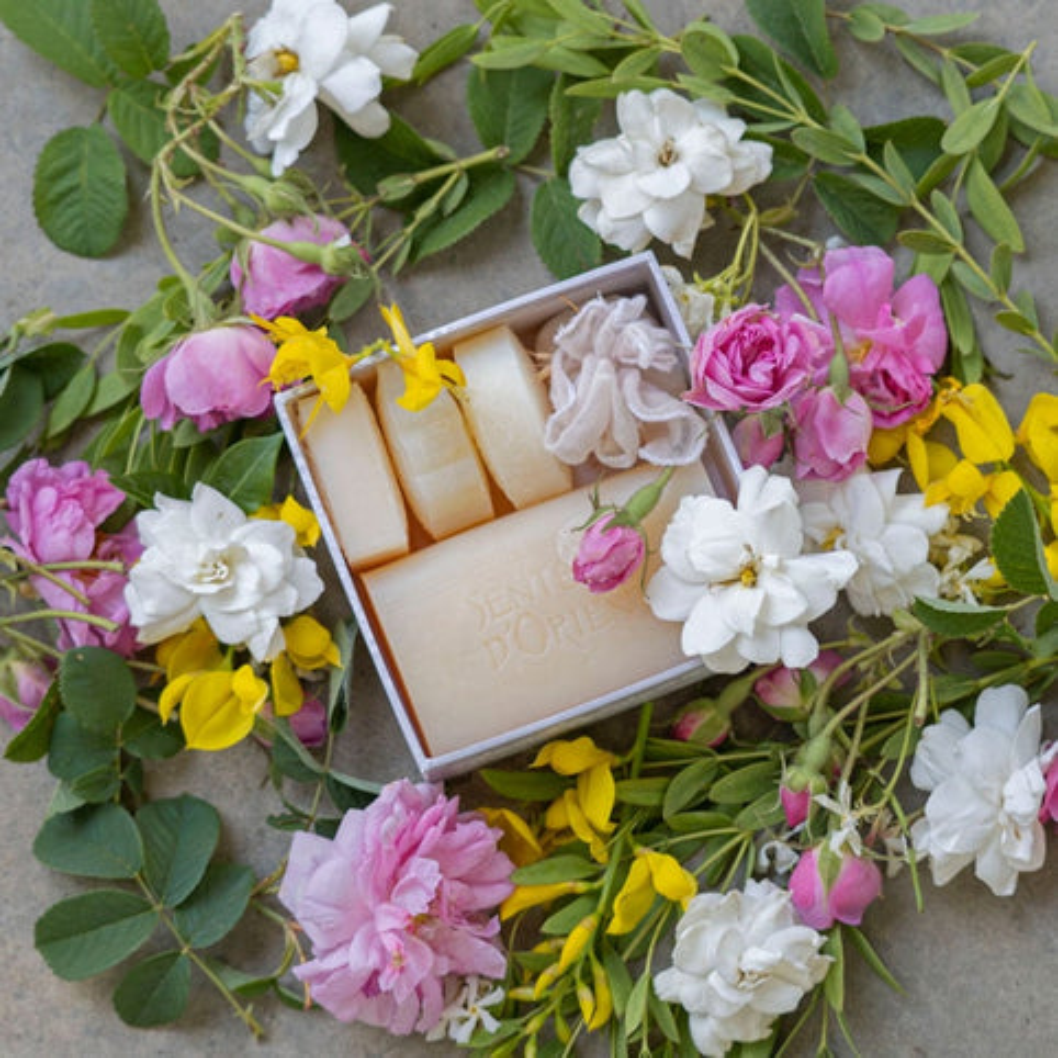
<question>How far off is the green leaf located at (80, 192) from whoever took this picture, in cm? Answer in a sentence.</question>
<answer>The green leaf located at (80, 192) sits 72.5cm from the camera.</answer>
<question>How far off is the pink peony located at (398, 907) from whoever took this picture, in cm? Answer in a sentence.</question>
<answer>The pink peony located at (398, 907) sits 66.3cm from the camera.</answer>
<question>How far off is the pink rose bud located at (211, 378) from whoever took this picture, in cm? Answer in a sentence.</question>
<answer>The pink rose bud located at (211, 378) sits 67.5cm from the camera.</answer>
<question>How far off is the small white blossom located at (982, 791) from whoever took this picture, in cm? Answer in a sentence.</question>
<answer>The small white blossom located at (982, 791) sits 67.4cm from the camera.</answer>
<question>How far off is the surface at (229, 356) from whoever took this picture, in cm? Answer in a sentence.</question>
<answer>The surface at (229, 356) sits 67.6cm from the camera.</answer>
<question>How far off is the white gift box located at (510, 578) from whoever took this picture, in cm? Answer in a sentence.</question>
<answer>The white gift box located at (510, 578) sits 67.7cm from the camera.</answer>
